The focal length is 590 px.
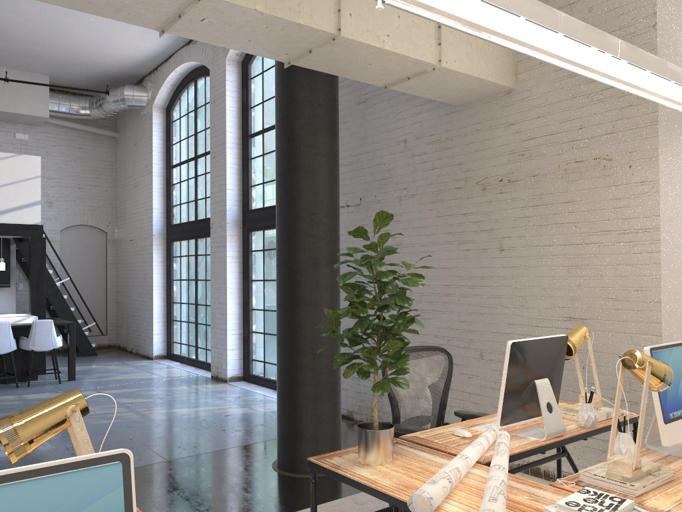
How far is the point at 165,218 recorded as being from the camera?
11172 millimetres

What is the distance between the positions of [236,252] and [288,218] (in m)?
4.21

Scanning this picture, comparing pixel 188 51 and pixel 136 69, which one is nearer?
pixel 188 51

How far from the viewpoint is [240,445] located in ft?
17.7

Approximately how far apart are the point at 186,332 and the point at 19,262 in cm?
395

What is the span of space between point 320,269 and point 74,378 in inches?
233

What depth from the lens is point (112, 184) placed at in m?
12.8

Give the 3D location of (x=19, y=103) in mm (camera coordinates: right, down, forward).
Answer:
(-5998, -3011, 11023)

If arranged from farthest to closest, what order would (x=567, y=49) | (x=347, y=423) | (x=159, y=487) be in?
(x=347, y=423) > (x=159, y=487) > (x=567, y=49)

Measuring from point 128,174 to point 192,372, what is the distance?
4847 millimetres

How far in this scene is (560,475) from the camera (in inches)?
146

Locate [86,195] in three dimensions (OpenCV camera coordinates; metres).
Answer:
(-5.38, -1.48, 12.51)

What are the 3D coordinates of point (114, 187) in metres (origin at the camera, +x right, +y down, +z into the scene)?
(-4.94, -1.68, 12.86)

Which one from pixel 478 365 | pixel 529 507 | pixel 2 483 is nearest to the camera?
pixel 2 483

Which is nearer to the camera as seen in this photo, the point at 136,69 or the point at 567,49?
the point at 567,49

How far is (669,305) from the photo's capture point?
373cm

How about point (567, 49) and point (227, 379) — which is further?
point (227, 379)

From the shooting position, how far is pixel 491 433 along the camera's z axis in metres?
2.74

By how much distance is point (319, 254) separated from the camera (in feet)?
15.2

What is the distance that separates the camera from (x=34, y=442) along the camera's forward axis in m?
1.58

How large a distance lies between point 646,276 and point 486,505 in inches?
103

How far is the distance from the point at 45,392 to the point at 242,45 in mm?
6253

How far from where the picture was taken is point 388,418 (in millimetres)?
5817
